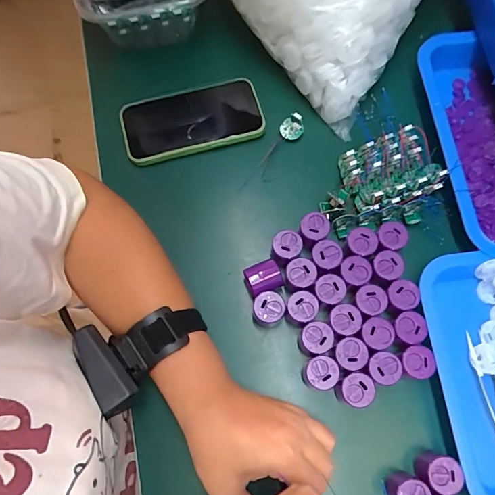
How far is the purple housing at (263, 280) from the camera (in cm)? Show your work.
Edges: (246, 285), (280, 270)
Real size: about 3.6 cm
Apparent size = sqrt((280 - 246)^2 + (285 - 270)^2) = 37 px
Focal length: about 390 px
Distance = focal length * real size / apparent size = 390 * 3.6 / 37 = 37.9 cm
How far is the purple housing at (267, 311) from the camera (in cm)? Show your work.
Edges: (269, 291), (269, 326)
Real size: about 3.3 cm
Apparent size = 326 - 291 = 35 px
Distance = focal length * real size / apparent size = 390 * 3.3 / 35 = 36.8 cm
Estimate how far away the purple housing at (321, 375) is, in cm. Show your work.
Edges: (302, 373), (340, 373)
Real size: about 3.4 cm
Apparent size = 340 - 302 = 38 px
Distance = focal length * real size / apparent size = 390 * 3.4 / 38 = 34.9 cm
